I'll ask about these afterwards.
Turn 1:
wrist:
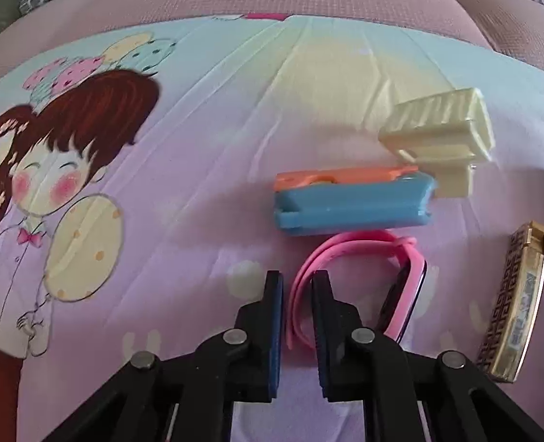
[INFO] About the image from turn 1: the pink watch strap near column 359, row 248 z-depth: 12.7 cm.
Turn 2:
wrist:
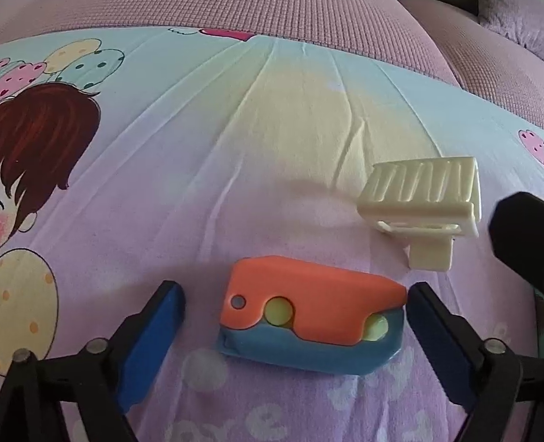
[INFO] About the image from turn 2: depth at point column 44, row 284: 10.5 cm.
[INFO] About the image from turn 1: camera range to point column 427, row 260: 12.5 cm.
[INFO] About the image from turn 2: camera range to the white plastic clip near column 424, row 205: 10.2 cm.
